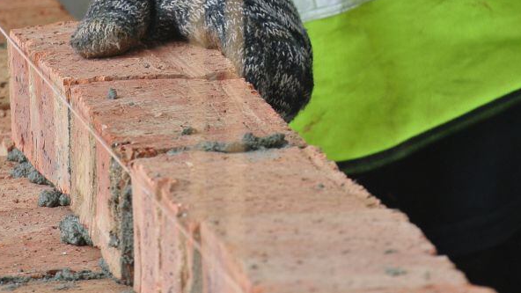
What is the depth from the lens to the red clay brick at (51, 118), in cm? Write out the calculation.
Edge pixels: (9, 76), (231, 76)
Real span across the view ~ 29.6 cm
Span in pixels = 231 - 9 = 222 px
Focal length ~ 2520 px
Distance = focal length * real span / span in pixels = 2520 * 29.6 / 222 = 336.0 cm
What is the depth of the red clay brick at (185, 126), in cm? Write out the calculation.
Edge pixels: (70, 143), (303, 143)
Real span across the view ~ 27.6 cm
Span in pixels = 303 - 70 = 233 px
Distance = focal length * real span / span in pixels = 2520 * 27.6 / 233 = 298.5 cm
